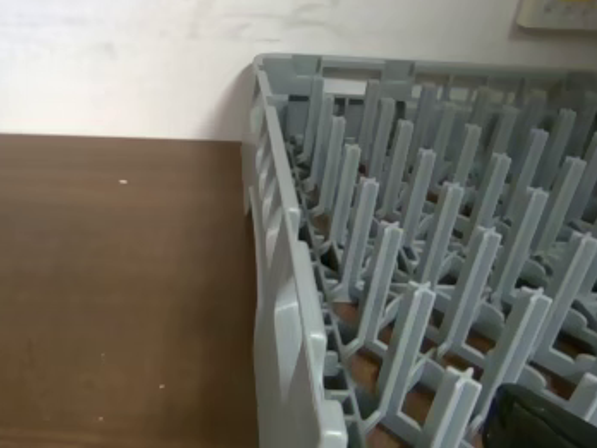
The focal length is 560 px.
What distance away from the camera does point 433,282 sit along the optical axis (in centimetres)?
40.1

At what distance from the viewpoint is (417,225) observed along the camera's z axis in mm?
447

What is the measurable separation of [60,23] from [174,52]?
117 millimetres

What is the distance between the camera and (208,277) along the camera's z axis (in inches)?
15.84

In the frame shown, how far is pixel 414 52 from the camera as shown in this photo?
595mm

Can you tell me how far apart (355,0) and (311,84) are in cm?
9.3

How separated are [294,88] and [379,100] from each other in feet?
0.301

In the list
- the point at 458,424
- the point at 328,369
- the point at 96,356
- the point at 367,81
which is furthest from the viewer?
the point at 367,81

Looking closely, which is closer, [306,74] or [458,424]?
[458,424]

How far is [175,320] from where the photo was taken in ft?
1.176

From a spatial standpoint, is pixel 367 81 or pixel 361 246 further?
pixel 367 81

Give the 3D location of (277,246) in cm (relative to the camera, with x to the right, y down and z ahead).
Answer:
(-1.2, 1.1, 28.7)

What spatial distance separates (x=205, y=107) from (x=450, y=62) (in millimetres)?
254

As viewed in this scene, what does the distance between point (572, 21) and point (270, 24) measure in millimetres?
302

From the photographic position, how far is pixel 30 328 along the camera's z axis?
0.333m

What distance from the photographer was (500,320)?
38.3cm

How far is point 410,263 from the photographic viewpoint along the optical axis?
42.2 centimetres

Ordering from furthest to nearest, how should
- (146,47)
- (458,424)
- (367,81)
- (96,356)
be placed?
(367,81) → (146,47) → (96,356) → (458,424)

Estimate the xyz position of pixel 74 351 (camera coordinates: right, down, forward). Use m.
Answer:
(-0.135, 0.077, 0.322)

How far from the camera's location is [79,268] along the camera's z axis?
390 mm

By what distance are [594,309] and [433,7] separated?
12.73 inches

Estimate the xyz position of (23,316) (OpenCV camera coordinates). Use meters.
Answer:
(-0.179, 0.061, 0.341)
